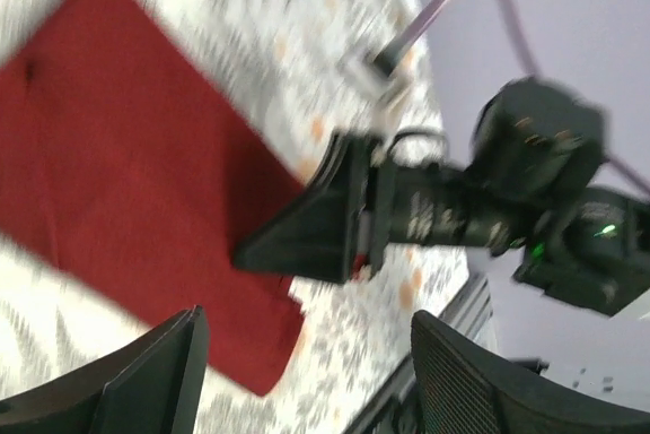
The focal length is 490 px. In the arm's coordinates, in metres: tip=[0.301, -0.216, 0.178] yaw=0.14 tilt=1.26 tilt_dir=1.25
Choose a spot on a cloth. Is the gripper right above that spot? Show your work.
Cloth: pixel (93, 149)
Spot straight below the gripper: (41, 318)
Error right in the image ~ 0.014 m
Error up in the image ~ 0.092 m
Image right, in the arm's axes = (cos(yaw), sin(yaw)) = (cos(0.14), sin(0.14)) = (0.990, 0.140)
Image up, in the arm's axes = (-sin(yaw), cos(yaw)) = (-0.140, 0.990)
Move = error right * image right + error up * image up = 0.014 * (0.990, 0.140) + 0.092 * (-0.140, 0.990) = (0.001, 0.093) m
Goal = tip + move = (0.301, -0.216) + (0.001, 0.093) = (0.302, -0.123) m
Length of the move = sqrt(0.001**2 + 0.093**2) = 0.093 m
Lined up (within 0.02 m)? 0.093 >= 0.02, so no
